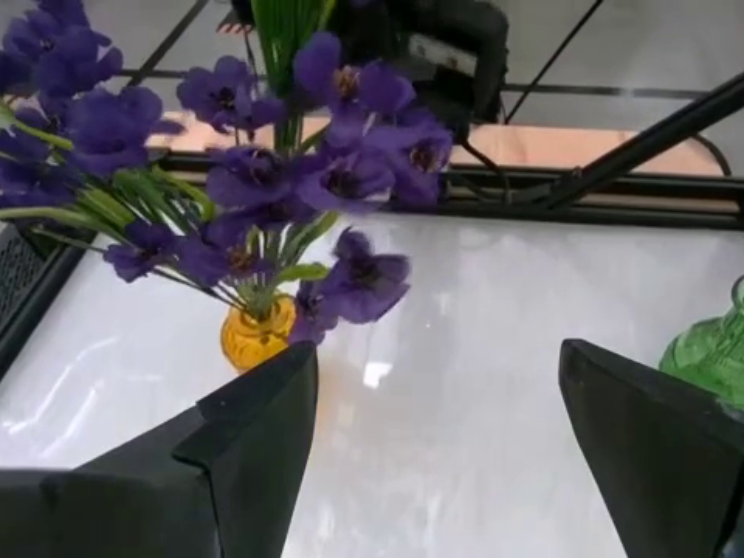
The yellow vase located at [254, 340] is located 27.8 cm from the end effector's fingertips.
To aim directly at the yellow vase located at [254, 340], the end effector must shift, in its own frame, down.
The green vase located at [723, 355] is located 33.0 cm from the end effector's fingertips.
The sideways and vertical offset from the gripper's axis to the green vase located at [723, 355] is 22.2 cm right and 11.1 cm down.
